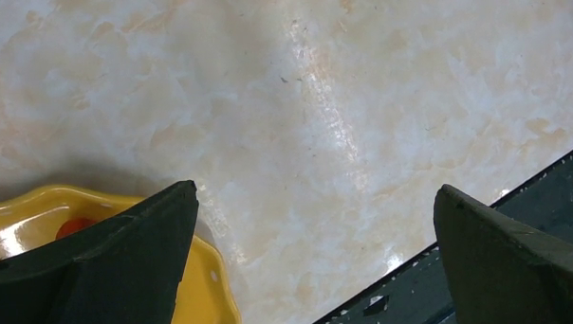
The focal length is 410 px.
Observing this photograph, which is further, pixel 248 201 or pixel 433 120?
pixel 433 120

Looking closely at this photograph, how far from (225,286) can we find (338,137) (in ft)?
0.418

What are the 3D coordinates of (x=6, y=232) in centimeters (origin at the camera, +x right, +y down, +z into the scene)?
(-15.4, 3.9, 23.6)

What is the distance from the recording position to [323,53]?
0.930 feet

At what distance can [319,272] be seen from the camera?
1.030 feet

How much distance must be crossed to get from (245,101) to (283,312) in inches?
6.23

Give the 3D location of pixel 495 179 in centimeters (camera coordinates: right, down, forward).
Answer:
(18.4, 1.6, 35.0)

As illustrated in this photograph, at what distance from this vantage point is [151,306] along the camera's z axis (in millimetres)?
114

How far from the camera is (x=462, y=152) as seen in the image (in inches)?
13.15

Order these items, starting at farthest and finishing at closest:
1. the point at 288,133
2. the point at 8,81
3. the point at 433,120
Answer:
1. the point at 433,120
2. the point at 288,133
3. the point at 8,81

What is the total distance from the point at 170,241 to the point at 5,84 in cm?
17.3

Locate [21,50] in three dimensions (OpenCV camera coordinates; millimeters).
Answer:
(-147, -62, 232)

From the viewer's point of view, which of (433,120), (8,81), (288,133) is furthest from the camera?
(433,120)

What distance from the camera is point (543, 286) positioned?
2.99 inches

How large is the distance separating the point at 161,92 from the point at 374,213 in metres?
0.179

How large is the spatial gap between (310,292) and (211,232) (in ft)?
0.300

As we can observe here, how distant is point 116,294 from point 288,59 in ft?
0.693

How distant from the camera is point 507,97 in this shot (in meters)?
0.338

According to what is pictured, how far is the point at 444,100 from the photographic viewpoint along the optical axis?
32.0 cm

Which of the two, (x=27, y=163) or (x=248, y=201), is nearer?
(x=27, y=163)

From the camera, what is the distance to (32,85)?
237mm

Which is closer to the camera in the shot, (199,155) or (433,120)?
(199,155)

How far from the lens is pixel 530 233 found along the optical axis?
95 millimetres
